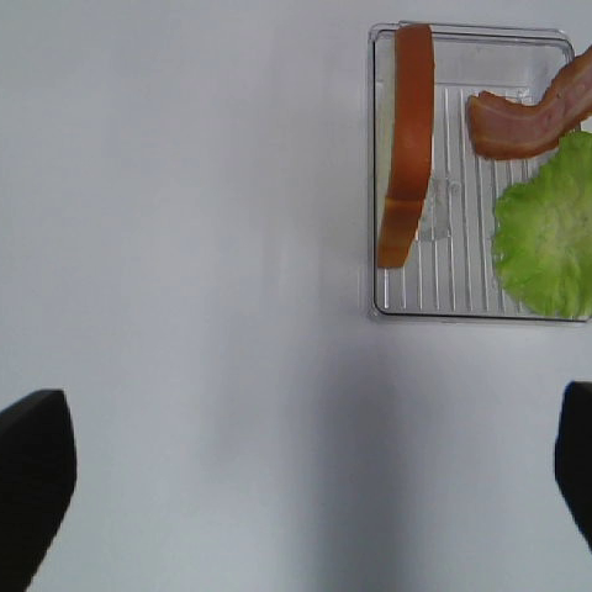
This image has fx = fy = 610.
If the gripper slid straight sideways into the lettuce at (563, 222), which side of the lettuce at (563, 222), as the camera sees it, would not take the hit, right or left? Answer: right
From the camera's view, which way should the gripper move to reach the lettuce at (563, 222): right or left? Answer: right
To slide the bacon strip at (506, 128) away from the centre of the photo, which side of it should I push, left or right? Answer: left
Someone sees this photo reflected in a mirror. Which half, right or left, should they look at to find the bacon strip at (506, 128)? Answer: left
